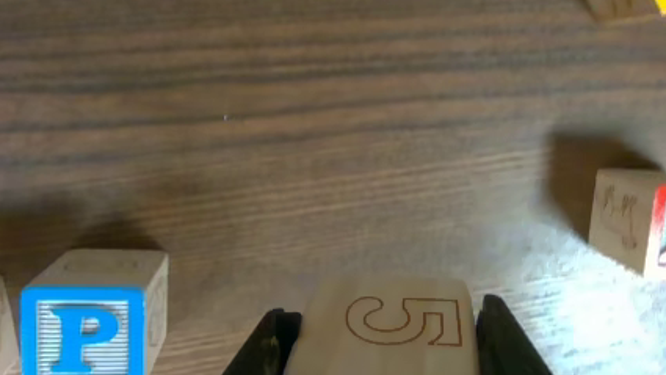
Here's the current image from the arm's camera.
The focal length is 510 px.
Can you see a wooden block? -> yep
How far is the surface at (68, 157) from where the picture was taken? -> 0.161 m
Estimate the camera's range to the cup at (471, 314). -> This photo doesn't show any cup.
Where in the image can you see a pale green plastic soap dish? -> I don't see any pale green plastic soap dish in this image.
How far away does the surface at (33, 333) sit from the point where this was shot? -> 0.137 m
